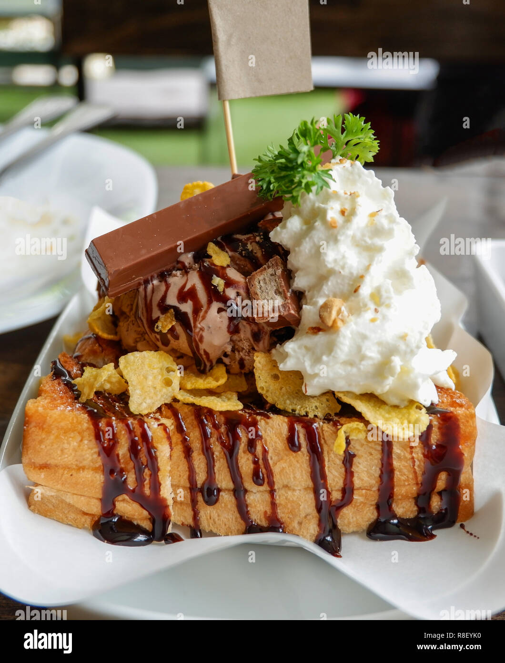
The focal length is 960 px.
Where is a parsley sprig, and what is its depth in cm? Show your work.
Pixel: (305, 160)
Edges: (258, 184), (368, 126)
Apparent span = √((368 − 258)² + (184 − 126)²) = 124 px
Actual span ≈ 3.5 cm
Depth = focal length × actual span / apparent span = 960 × 3.5 / 124 = 27.1 cm
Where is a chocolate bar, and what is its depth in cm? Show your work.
Pixel: (175, 234)
Edges: (93, 270), (280, 198)
Apparent span = √((280 − 93)² + (270 − 198)²) = 200 px
Actual span ≈ 5.8 cm
Depth = focal length × actual span / apparent span = 960 × 5.8 / 200 = 27.8 cm
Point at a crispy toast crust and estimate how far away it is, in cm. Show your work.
Pixel: (247, 461)
Edges: (22, 458), (469, 474)
Apparent span = √((469 − 22)² + (474 − 458)²) = 447 px
Actual span ≈ 12.7 cm
Depth = focal length × actual span / apparent span = 960 × 12.7 / 447 = 27.3 cm
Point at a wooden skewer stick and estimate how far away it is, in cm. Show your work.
Pixel: (229, 136)
Edges: (224, 98), (234, 174)
Apparent span = √((234 − 224)² + (174 − 98)²) = 77 px
Actual span ≈ 2.5 cm
Depth = focal length × actual span / apparent span = 960 × 2.5 / 77 = 31.2 cm
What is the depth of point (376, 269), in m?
0.26
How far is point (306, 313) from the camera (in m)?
0.27
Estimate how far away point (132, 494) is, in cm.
27.1
